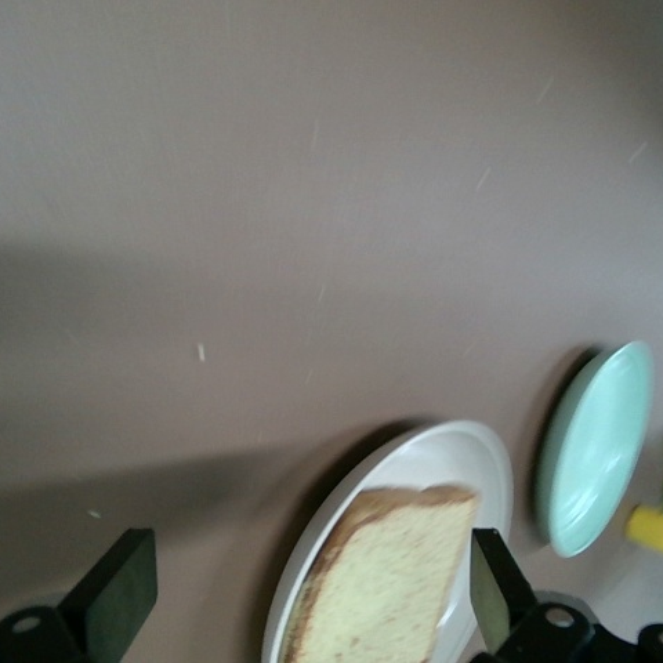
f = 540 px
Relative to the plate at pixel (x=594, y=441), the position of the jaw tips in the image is lower.
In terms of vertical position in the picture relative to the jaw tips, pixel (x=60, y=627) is further down.
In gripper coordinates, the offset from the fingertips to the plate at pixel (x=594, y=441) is 25 cm right, 7 cm down and 36 cm forward.
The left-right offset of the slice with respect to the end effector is 2 cm right.
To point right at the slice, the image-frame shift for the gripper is down.
